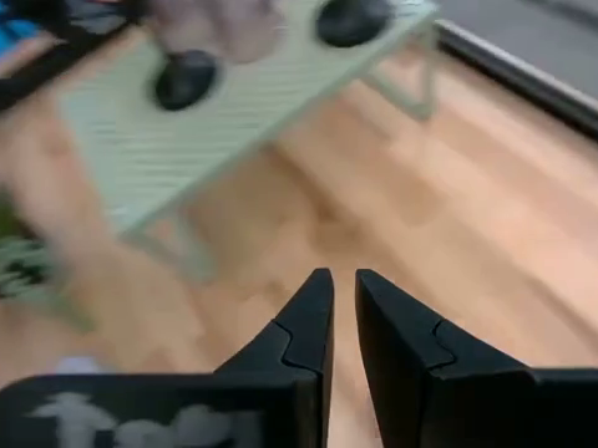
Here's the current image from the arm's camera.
The photo places the point at [400, 255] at a depth of 380 mm.
The straight-line distance between the point at [0, 156] and the table at [243, 110] is 517 mm.
The distance from the point at [596, 264] to the point at [359, 159] is 240 mm.
